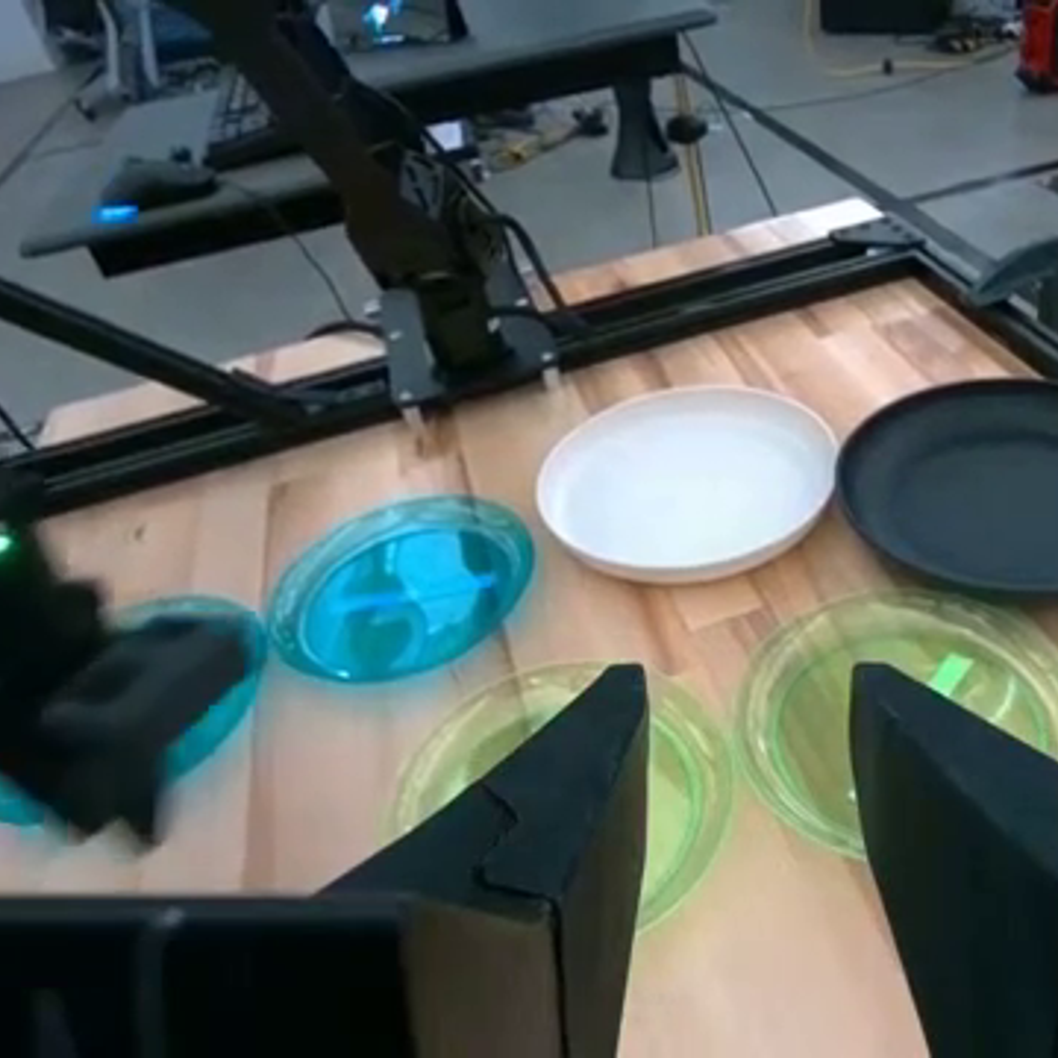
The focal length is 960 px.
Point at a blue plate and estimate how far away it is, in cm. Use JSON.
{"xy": [401, 589], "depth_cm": 55.3}
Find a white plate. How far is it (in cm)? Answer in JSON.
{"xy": [689, 483], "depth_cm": 59.7}
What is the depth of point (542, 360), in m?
0.715
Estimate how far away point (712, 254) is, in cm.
84.7
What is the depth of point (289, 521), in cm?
62.8
